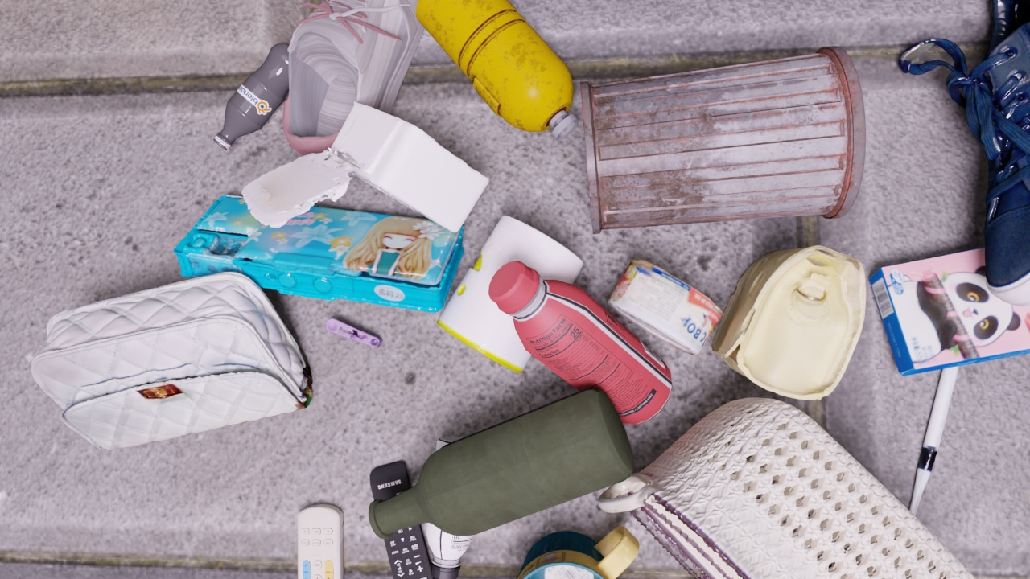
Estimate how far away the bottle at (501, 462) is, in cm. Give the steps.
Edges: (369, 522), (623, 426)
Physical span ≈ 20.7 cm
Span in pixels = sqrt((623 - 369)^2 + (522 - 426)^2) = 272 px
Focal length ≈ 740 px
Distance from the camera = focal length * physical span / span in pixels = 740 * 20.7 / 272 = 56.3 cm
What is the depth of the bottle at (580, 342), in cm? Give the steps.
Edges: (497, 269), (661, 409)
Physical span ≈ 16.5 cm
Span in pixels = sqrt((661 - 497)^2 + (409 - 269)^2) = 216 px
Distance from the camera = focal length * physical span / span in pixels = 740 * 16.5 / 216 = 56.5 cm
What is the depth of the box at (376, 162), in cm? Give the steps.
Edges: (244, 187), (481, 195)
Physical span ≈ 18.8 cm
Span in pixels = sqrt((481 - 244)^2 + (195 - 187)^2) = 237 px
Distance from the camera = focal length * physical span / span in pixels = 740 * 18.8 / 237 = 58.7 cm
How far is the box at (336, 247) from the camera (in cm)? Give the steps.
Edges: (185, 236), (457, 269)
Physical span ≈ 23.4 cm
Span in pixels = sqrt((457 - 185)^2 + (269 - 236)^2) = 274 px
Distance from the camera = focal length * physical span / span in pixels = 740 * 23.4 / 274 = 63.2 cm
